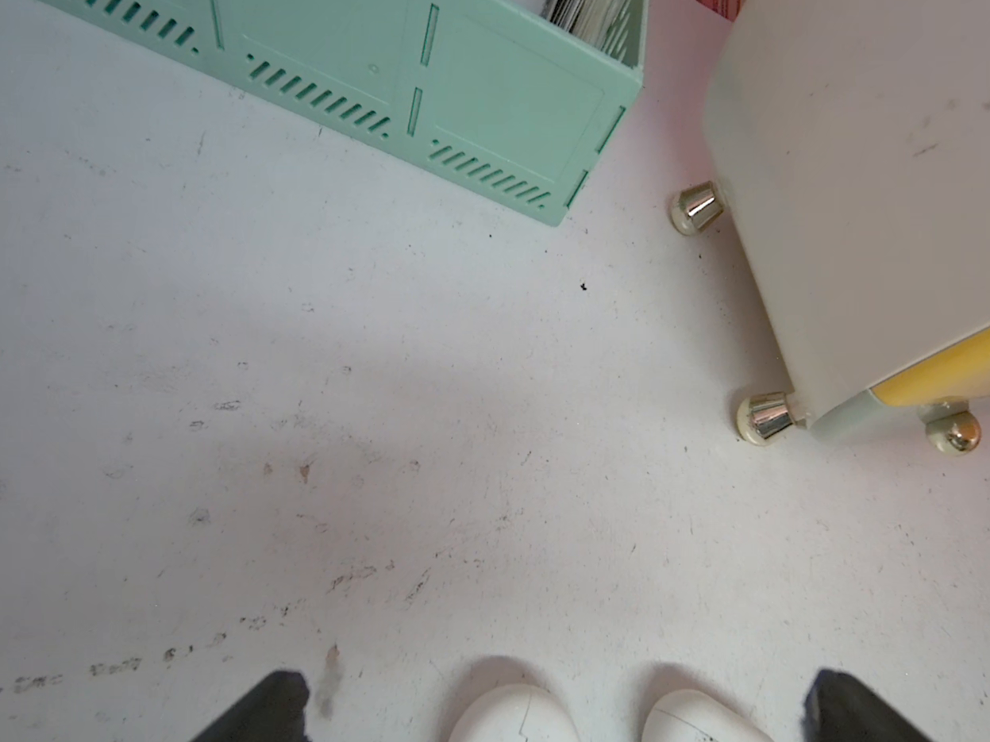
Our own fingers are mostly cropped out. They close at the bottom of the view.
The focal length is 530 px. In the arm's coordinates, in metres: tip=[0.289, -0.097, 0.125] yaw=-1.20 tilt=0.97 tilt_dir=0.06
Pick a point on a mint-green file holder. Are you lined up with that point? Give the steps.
Mint-green file holder: pixel (451, 82)
Spot straight below the gripper: (428, 685)
Error right in the picture ≈ -0.023 m, after correcting for the viewing angle (in raw pixels, the point is right of the landing spot)
Error up in the picture ≈ 0.212 m
Picture right, in the arm's axes = (cos(yaw), sin(yaw)) = (cos(-1.20), sin(-1.20)) = (0.362, -0.932)
Picture up, in the arm's axes = (-sin(yaw), cos(yaw)) = (0.932, 0.362)
Move = error right × picture right + error up × picture up = -0.023 × (0.362, -0.932) + 0.212 × (0.932, 0.362) = (0.189, 0.098) m
Goal = tip + move = (0.289, -0.097) + (0.189, 0.098) = (0.478, 0.001) m
Length of the move = √(0.189² + 0.098²) = 0.213 m
Lined up (within 0.02 m)? 0.213 ≥ 0.02, so no
